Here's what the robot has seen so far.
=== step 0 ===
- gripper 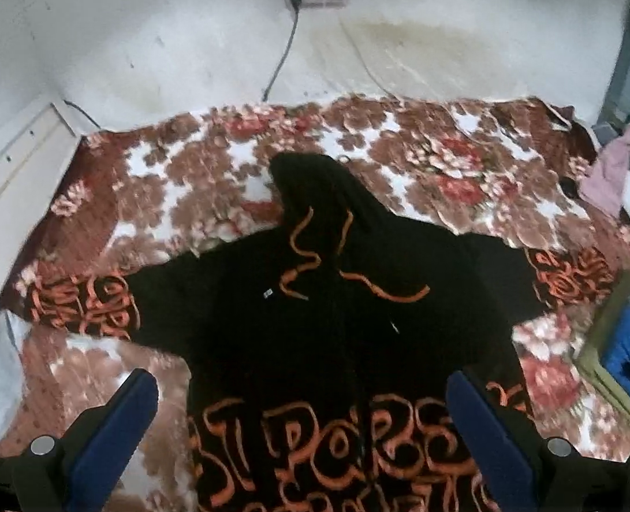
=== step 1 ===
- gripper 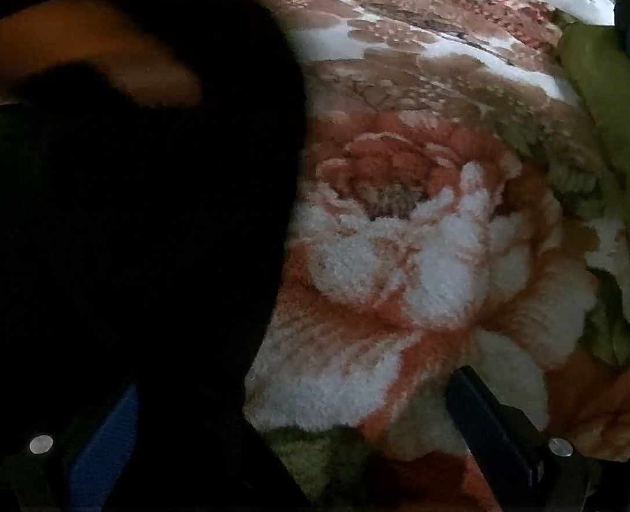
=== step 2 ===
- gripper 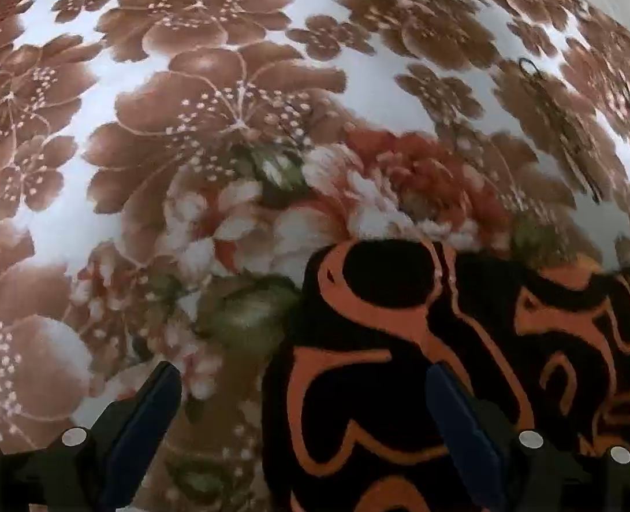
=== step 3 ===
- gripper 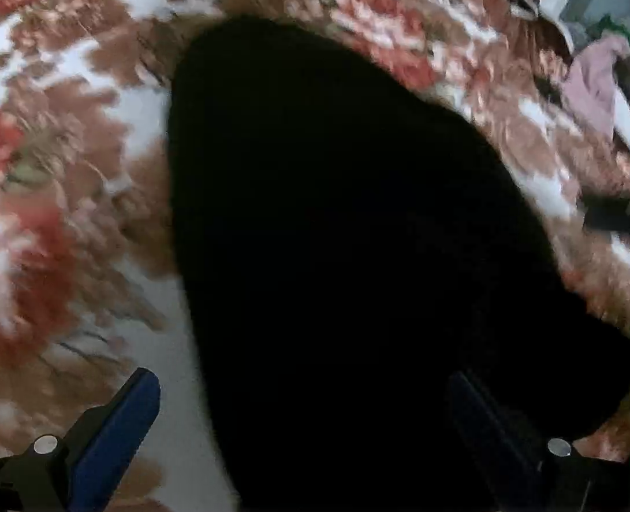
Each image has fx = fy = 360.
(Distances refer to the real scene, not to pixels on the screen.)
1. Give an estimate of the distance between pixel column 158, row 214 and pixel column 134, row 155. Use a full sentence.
Measured in 3D, the distance from pixel column 158, row 214 to pixel column 134, row 155 is 7.0cm.
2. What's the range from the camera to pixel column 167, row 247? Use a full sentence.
As far as I can tell, pixel column 167, row 247 is 23.1cm from the camera.
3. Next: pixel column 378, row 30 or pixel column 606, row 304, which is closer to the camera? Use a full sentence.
Of pixel column 378, row 30 and pixel column 606, row 304, the one in front from the camera's view is pixel column 606, row 304.
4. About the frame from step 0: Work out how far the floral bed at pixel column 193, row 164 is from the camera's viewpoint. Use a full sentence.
The scene depth at the floral bed at pixel column 193, row 164 is 97.7cm.
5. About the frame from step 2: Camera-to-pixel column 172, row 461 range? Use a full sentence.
The distance from the camera to pixel column 172, row 461 is 15.4cm.
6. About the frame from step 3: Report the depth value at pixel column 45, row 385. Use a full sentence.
The camera sees pixel column 45, row 385 at a depth of 16.1cm.
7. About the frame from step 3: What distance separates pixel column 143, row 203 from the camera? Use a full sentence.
The image puts pixel column 143, row 203 at a depth of 24.3cm.
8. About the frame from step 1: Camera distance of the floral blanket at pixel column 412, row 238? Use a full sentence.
The distance between the lens and the floral blanket at pixel column 412, row 238 is 13.4cm.
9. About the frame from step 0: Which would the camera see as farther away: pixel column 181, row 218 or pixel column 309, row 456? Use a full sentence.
Depth comparison of pixel column 181, row 218 and pixel column 309, row 456: the farther is pixel column 181, row 218.
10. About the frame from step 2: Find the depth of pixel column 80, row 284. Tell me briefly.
Pixel column 80, row 284 sits 18.2cm from the camera.
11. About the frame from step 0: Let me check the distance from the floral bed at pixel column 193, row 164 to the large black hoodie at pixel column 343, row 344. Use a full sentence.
The 3D distance between the floral bed at pixel column 193, row 164 and the large black hoodie at pixel column 343, row 344 comes to 69.4cm.
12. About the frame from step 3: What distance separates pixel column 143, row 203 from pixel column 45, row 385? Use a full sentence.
The distance separating pixel column 143, row 203 and pixel column 45, row 385 is roughly 14.9cm.
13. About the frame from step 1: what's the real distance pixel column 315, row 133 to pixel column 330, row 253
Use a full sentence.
In the real scene, pixel column 315, row 133 and pixel column 330, row 253 are separated by 7.2cm, point to point.
